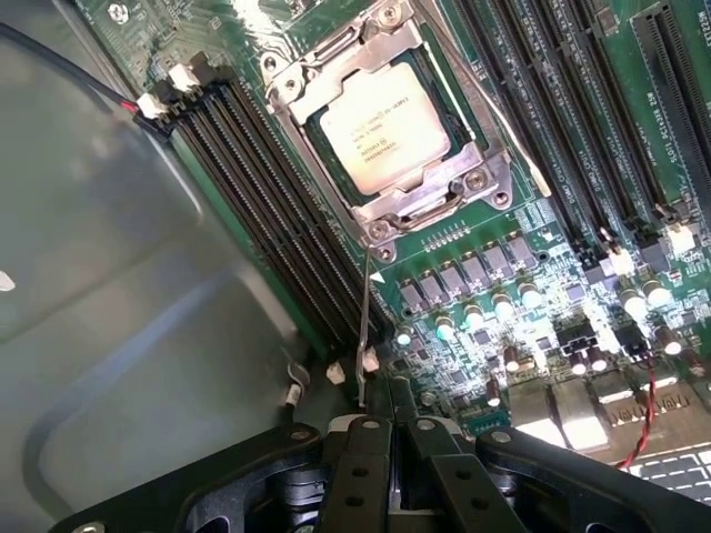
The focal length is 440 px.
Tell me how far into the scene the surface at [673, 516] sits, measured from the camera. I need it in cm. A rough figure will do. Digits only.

7

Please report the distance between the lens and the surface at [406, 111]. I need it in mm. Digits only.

170

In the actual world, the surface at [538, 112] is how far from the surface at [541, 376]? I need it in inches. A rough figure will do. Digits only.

5

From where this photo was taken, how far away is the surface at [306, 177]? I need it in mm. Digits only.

199

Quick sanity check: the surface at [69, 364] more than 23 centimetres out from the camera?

no

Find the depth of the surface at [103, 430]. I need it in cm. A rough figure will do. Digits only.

13

